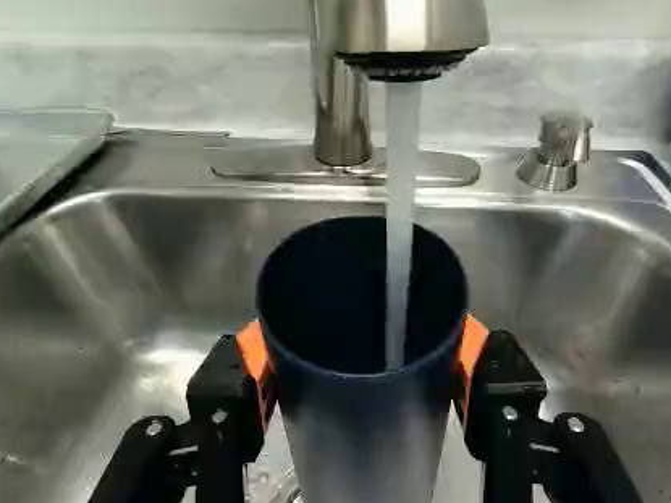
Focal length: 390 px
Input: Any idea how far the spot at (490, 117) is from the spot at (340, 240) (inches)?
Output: I'd say 12.6 inches.
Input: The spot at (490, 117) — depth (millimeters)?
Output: Somewhere near 398 millimeters.
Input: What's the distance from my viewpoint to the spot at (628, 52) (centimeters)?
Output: Around 34.7 centimeters.
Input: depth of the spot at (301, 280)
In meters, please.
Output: Looks like 0.156 meters.
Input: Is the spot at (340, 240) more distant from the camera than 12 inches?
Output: No
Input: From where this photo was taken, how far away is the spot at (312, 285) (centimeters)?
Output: About 16.0 centimeters.
